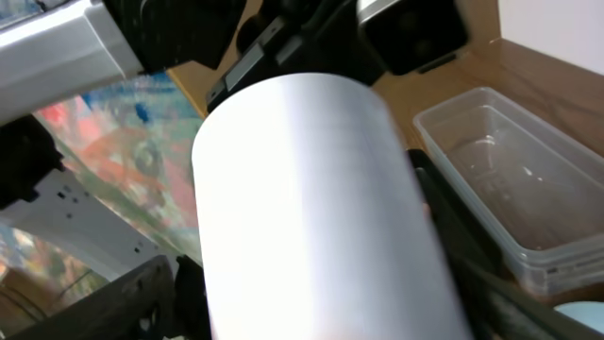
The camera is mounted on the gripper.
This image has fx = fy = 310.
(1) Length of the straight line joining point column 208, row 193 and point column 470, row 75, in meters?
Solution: Just about 0.809 m.
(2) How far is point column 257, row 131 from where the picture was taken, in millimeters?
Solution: I'd say 87 mm.
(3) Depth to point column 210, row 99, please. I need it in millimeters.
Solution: Roughly 161 mm.
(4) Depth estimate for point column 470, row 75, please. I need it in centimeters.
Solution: That's 73.0 cm.
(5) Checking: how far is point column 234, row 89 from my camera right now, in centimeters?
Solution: It's about 15.7 cm away.
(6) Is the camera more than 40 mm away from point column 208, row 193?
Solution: yes
